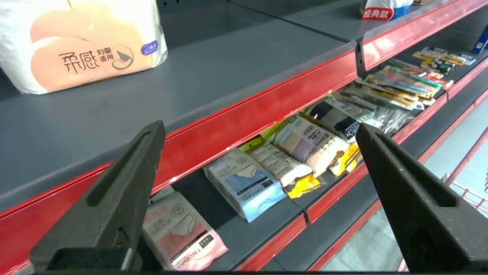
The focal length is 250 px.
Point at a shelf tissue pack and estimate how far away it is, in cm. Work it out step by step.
Location: (248, 186)
Edge pixels: (226, 198), (262, 167)
Span in the image = √((262 - 226)² + (198 - 167)²) = 48 px
Physical span ≈ 12.6 cm
Depth = focal length · physical span / span in the image = 250 · 12.6 / 48 = 65.6 cm
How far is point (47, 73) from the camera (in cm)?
24.8
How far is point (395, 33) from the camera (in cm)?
38.8
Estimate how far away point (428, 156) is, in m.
1.281
